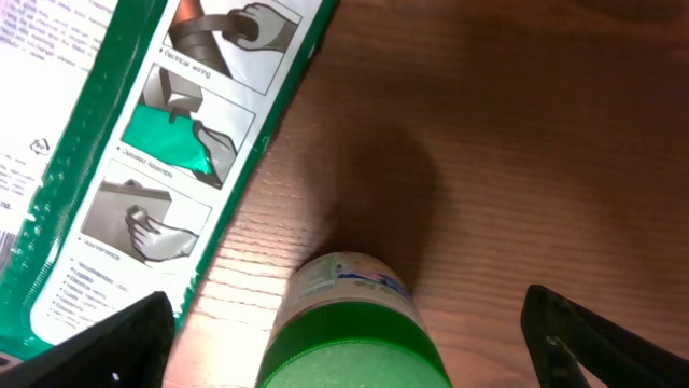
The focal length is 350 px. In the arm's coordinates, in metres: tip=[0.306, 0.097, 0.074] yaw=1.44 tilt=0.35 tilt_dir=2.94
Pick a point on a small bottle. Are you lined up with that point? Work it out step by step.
Small bottle: at (350, 324)
Where the gripper would land: (338, 273)
Gap right in the picture ≈ 0.003 m
Gap up in the picture ≈ -0.007 m
Picture right, in the arm's axes = (cos(yaw), sin(yaw)) = (cos(1.44), sin(1.44)) = (0.130, 0.991)
Picture up, in the arm's axes = (-sin(yaw), cos(yaw)) = (-0.991, 0.130)
Move = gap right × picture right + gap up × picture up = 0.003 × (0.130, 0.991) + (-0.007) × (-0.991, 0.130) = (0.007, 0.002) m
Target = tip + move = (0.306, 0.097) + (0.007, 0.002) = (0.313, 0.099) m
Distance to move = √(0.007² + 0.002²) = 0.007 m
Lined up (within 0.02 m)? 0.007 < 0.02, so yes
